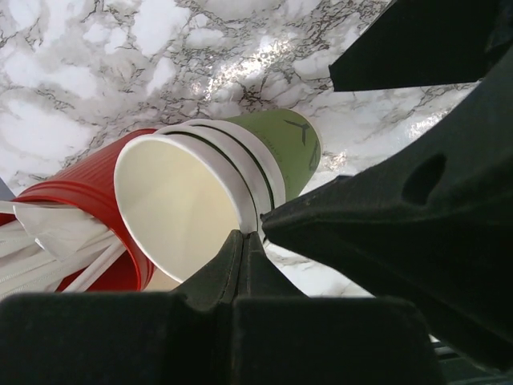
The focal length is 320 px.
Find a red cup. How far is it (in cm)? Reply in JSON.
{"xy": [82, 186], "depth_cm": 20.0}
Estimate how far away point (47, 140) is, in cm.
34.3
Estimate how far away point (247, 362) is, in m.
0.03
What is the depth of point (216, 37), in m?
0.28
